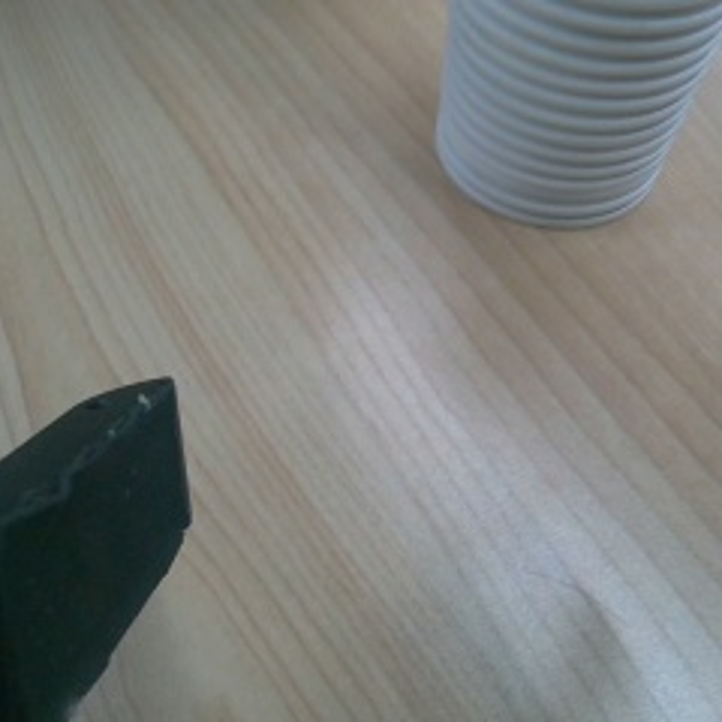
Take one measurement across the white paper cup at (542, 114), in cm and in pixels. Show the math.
Physical size ≈ 6.8 cm
Endpoints: (440, 114), (684, 114)
Size in pixels = 684 − 440 = 244 px
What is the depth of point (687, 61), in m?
0.16
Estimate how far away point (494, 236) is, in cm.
19.5
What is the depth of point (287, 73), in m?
0.23
